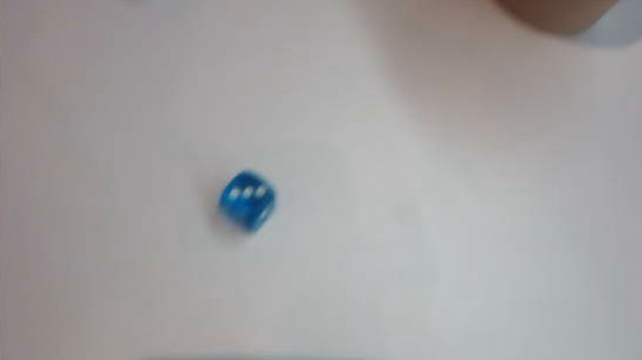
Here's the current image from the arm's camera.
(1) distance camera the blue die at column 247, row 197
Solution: I'd say 5.5 in.
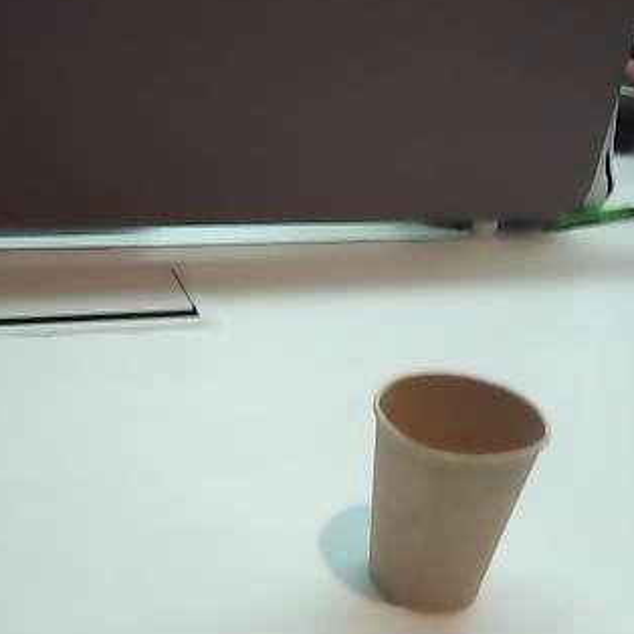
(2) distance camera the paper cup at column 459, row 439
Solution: I'd say 16.8 in.
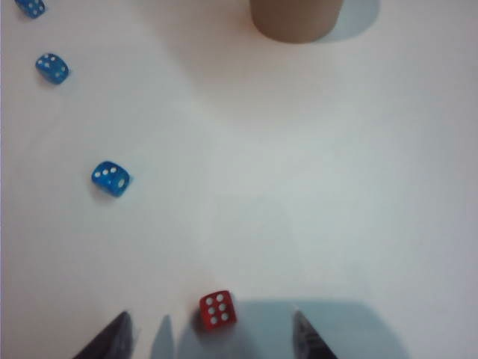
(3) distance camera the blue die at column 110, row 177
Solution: I'd say 5.9 in.
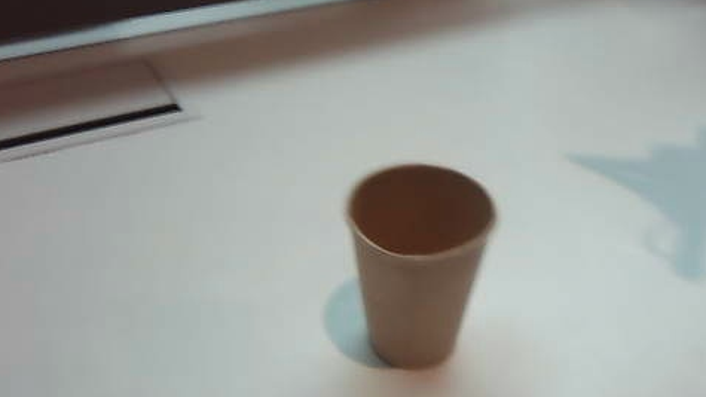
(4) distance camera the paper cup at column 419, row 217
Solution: I'd say 14.3 in.
